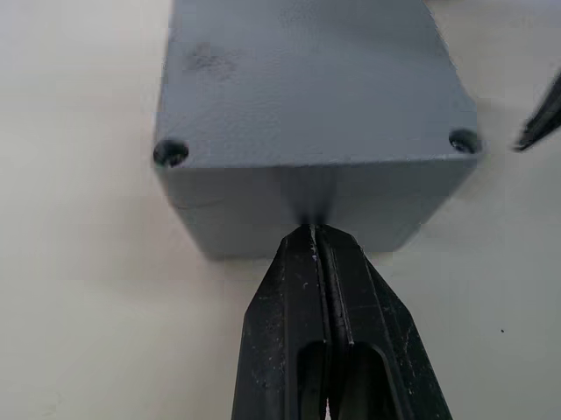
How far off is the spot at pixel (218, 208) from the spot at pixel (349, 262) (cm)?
3.5 cm.

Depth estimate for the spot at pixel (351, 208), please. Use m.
0.090 m.

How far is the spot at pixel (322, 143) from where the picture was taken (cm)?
7.6 cm.

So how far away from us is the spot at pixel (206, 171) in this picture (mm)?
73 mm.

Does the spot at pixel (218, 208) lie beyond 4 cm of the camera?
Yep.

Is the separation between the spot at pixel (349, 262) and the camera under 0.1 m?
Yep.

